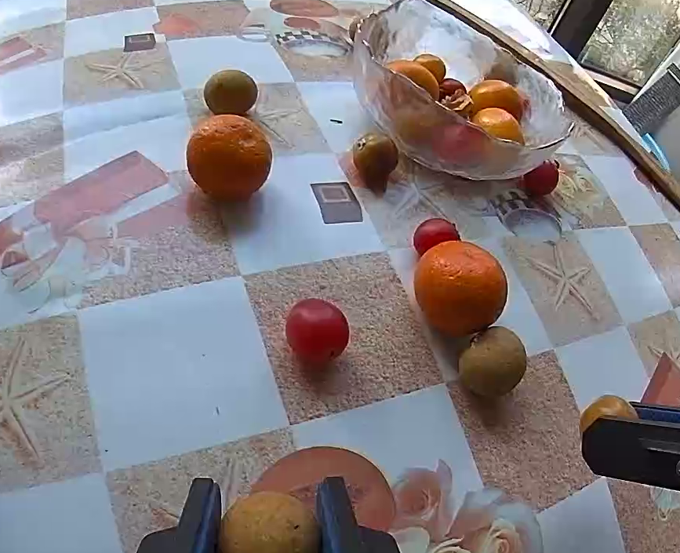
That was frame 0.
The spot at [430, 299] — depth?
0.185 meters

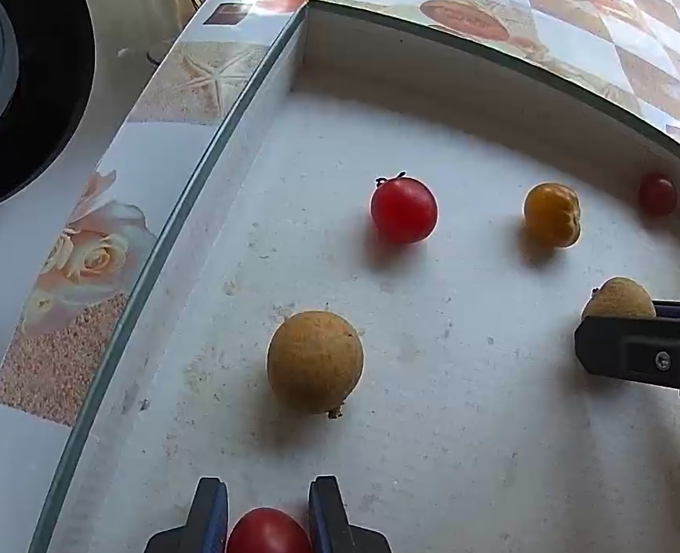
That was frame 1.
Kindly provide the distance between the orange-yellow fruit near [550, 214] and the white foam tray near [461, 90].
0.074 meters

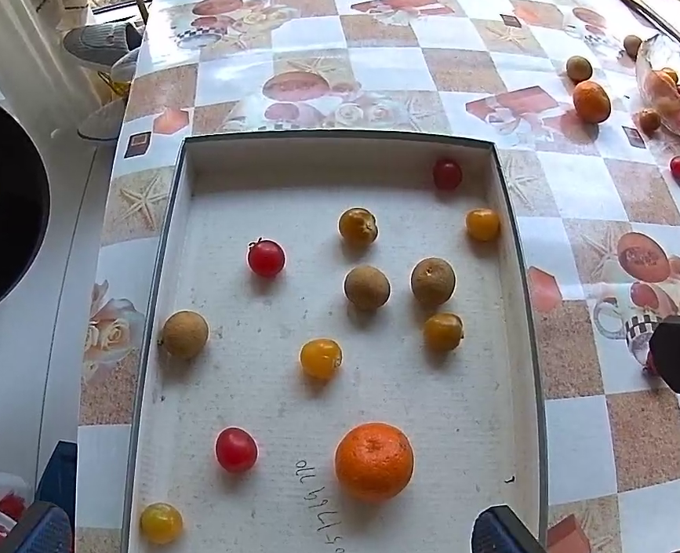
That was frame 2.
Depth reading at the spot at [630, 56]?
0.441 meters

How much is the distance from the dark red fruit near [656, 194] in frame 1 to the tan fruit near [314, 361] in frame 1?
0.183 meters

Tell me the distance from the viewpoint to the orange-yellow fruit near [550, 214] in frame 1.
0.160 meters

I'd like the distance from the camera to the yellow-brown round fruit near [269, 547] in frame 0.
0.092 meters

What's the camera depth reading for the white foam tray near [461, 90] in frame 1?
0.200 meters

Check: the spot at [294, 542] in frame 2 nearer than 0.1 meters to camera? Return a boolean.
False

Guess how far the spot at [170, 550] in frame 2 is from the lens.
0.216 meters

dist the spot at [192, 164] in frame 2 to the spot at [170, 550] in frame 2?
0.248 meters

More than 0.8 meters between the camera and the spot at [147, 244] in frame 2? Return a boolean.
False

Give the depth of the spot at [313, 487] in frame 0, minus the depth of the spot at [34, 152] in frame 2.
-0.349 meters

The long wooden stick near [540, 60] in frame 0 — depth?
0.368 meters

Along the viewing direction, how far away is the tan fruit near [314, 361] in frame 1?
0.116 meters

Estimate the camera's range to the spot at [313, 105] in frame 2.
0.369 meters

